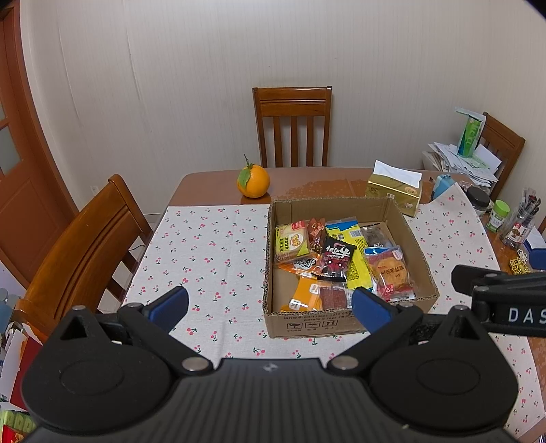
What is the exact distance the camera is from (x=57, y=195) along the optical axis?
1.387 m

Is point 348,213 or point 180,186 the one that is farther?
point 180,186

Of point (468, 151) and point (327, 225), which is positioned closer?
point (327, 225)

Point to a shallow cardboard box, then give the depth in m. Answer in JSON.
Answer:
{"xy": [307, 323], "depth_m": 0.318}

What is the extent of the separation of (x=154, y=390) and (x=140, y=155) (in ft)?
5.305

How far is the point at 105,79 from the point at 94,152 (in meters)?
0.530

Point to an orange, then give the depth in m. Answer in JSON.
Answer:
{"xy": [253, 181], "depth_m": 0.581}

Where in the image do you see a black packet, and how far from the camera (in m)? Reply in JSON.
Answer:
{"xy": [336, 256], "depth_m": 0.406}

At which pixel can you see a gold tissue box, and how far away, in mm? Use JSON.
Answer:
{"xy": [393, 192], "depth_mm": 526}

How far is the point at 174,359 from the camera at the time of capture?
0.198ft

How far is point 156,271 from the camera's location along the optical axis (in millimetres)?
461

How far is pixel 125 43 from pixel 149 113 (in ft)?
1.493

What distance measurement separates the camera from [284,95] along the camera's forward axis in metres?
1.089

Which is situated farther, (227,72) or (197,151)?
(197,151)

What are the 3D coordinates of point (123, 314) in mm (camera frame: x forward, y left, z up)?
(81, 56, -32)

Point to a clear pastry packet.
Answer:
(391, 272)

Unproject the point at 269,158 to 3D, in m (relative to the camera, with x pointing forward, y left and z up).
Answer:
(1.320, 0.006, 0.374)

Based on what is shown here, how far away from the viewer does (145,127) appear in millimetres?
1254

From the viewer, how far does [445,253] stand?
44.4cm

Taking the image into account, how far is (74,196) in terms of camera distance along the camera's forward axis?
1560 millimetres

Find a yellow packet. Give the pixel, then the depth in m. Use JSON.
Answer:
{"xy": [355, 262], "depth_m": 0.414}

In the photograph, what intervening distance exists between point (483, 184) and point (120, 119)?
1961 millimetres

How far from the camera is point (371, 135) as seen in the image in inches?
49.21
